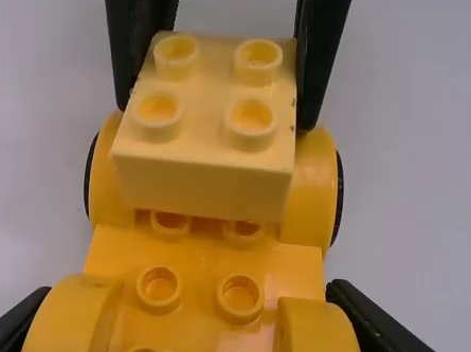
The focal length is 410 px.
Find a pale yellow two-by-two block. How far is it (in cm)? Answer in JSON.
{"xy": [202, 169], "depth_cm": 7.4}
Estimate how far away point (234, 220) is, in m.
0.094
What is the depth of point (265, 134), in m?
0.072
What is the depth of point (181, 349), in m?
0.080
